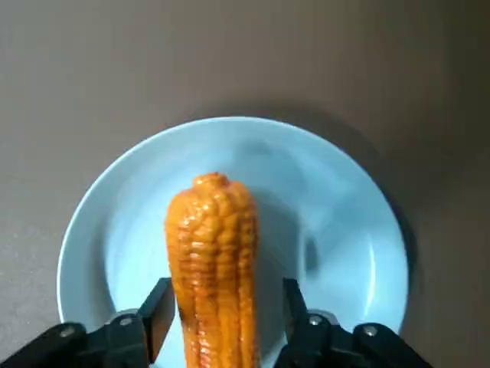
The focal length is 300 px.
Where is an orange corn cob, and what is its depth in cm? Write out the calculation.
Position in the image: (211, 231)
Endpoints: (171, 270), (253, 270)
Size in pixels = 253 - 171 = 82 px
Actual size: about 3.8 cm
Depth = focal length * actual size / size in pixels = 300 * 3.8 / 82 = 13.9 cm
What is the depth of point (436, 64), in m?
0.164
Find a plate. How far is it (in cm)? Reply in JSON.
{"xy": [331, 234], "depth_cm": 17.3}
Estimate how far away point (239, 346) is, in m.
0.142
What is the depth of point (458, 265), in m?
0.183
